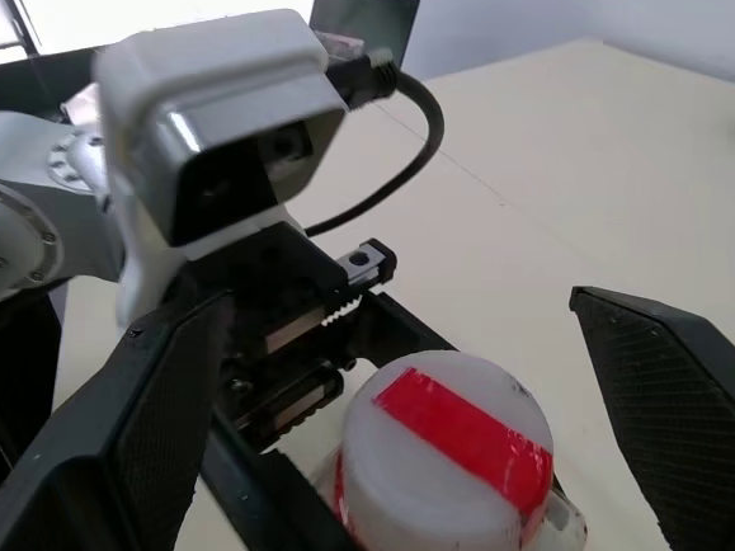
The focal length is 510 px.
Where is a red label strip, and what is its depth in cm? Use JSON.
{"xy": [493, 452], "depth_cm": 10.0}
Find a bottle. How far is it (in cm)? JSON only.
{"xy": [439, 472], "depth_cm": 9.9}
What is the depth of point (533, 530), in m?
0.098
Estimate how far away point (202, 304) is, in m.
0.087
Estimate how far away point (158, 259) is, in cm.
14.0
